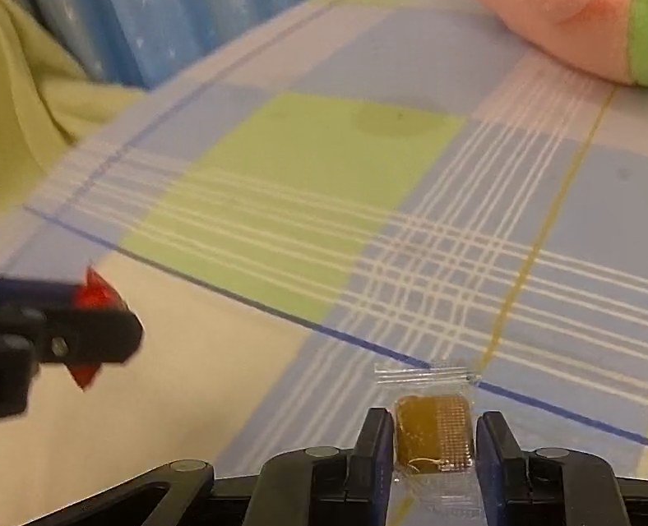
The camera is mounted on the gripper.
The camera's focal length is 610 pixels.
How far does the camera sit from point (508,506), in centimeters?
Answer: The depth is 8.9 centimeters.
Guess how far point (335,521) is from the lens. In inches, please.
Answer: 3.5 inches, roughly.
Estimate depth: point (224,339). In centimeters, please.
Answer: About 28.0 centimeters.
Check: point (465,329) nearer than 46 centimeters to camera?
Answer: Yes
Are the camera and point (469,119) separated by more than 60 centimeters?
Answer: No
